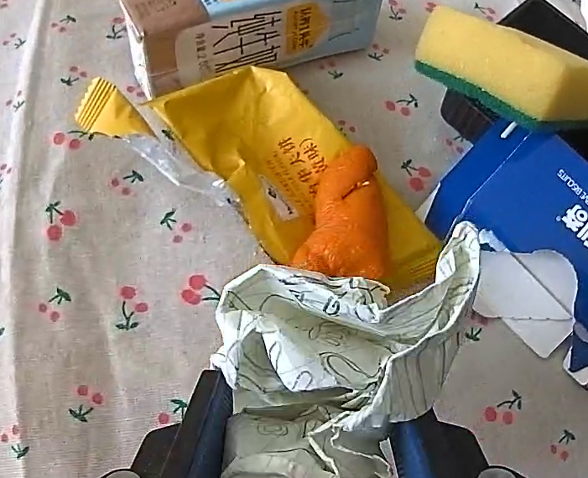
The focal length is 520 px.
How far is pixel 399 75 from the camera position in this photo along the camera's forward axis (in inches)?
9.99

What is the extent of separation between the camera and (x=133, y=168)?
210mm

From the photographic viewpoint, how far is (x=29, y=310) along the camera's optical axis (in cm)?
17.5

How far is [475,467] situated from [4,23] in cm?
28.8

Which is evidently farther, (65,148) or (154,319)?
(65,148)

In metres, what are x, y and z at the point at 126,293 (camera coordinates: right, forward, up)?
(-0.064, 0.187, -0.020)

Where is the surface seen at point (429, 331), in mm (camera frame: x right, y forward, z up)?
(27, 99, -18)

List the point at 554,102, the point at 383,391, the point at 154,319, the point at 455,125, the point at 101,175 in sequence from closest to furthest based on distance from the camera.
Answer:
the point at 383,391 → the point at 554,102 → the point at 154,319 → the point at 101,175 → the point at 455,125

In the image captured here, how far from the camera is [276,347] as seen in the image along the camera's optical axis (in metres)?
0.096

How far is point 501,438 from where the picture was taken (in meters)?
0.181

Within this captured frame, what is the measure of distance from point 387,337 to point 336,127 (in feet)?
0.494

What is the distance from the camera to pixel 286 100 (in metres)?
0.207

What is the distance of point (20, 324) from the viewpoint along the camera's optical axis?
172 mm

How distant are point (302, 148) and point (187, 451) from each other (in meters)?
0.147

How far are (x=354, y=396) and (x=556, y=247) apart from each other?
5.06 inches

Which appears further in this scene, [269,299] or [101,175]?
[101,175]

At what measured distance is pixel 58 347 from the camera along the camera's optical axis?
0.172 meters

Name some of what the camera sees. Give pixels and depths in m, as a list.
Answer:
- crumpled pale green paper (329, 376): 0.093 m
